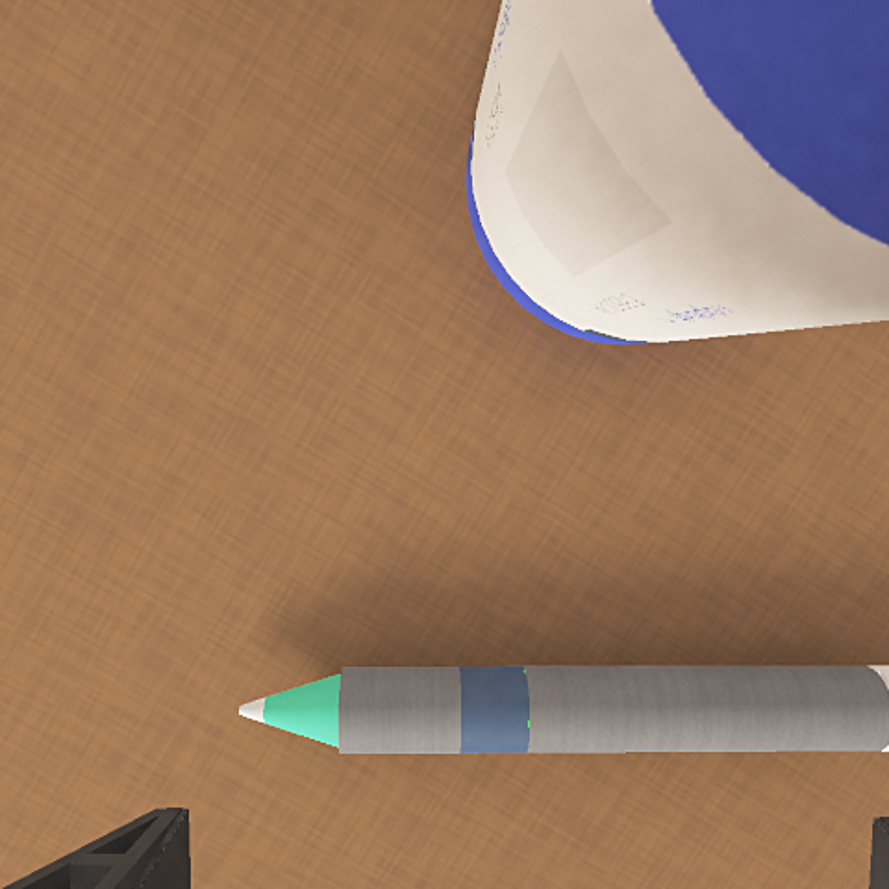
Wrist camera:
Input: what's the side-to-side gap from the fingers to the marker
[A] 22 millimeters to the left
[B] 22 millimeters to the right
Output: B
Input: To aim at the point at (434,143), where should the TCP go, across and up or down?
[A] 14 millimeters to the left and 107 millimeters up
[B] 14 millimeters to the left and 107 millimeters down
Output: A
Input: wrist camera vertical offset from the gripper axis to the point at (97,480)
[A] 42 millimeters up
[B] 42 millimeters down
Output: A
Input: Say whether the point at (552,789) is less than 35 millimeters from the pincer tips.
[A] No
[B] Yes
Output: A
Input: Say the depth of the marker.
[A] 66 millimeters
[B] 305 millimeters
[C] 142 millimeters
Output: C
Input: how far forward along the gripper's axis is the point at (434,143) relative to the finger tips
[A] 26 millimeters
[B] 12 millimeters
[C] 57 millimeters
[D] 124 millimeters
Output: C
